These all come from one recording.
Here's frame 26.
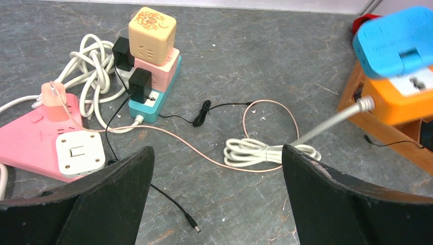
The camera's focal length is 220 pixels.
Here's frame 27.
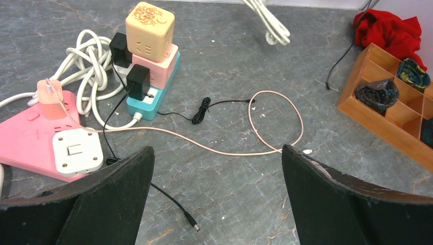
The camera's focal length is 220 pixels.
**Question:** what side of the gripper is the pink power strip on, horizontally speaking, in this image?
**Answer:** Left

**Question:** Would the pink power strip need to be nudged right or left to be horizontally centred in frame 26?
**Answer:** Right

